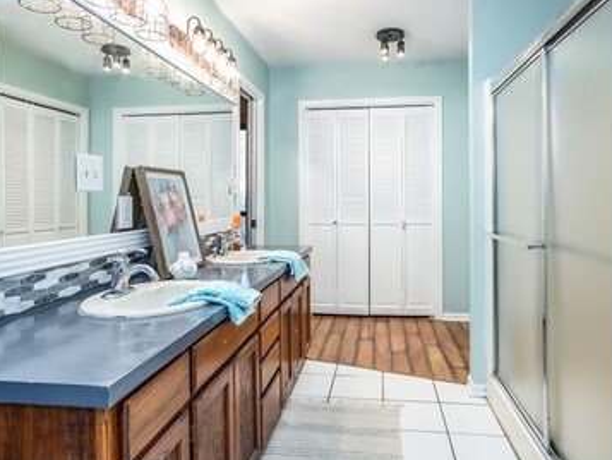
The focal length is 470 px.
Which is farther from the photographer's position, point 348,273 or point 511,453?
point 348,273

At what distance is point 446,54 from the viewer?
4.16 meters

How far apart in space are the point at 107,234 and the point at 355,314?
124 inches

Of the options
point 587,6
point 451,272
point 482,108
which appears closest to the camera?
point 587,6

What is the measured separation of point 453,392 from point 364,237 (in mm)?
2050

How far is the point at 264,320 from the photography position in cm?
195

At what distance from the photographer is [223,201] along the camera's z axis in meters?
3.06

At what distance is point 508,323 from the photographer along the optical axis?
2364mm

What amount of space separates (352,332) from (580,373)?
104 inches

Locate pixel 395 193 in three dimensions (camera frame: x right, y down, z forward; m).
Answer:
(0.86, -0.34, 4.46)

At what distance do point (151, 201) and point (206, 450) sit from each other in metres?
1.07

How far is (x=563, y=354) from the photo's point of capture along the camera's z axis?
1.59 metres

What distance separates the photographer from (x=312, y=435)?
7.11 feet

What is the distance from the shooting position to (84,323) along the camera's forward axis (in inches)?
46.9

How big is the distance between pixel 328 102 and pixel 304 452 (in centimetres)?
331

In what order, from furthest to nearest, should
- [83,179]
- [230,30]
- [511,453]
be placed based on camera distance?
[230,30] > [511,453] > [83,179]

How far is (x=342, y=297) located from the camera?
180 inches

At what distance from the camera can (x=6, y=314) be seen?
4.15ft

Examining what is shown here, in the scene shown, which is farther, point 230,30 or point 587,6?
point 230,30

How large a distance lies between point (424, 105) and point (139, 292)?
11.7ft

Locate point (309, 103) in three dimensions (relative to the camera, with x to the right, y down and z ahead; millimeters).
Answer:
(41, -1197, 4515)

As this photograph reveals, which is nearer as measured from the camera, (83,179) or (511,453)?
(83,179)

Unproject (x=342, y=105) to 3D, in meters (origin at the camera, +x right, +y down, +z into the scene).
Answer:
(0.35, -1.18, 4.50)
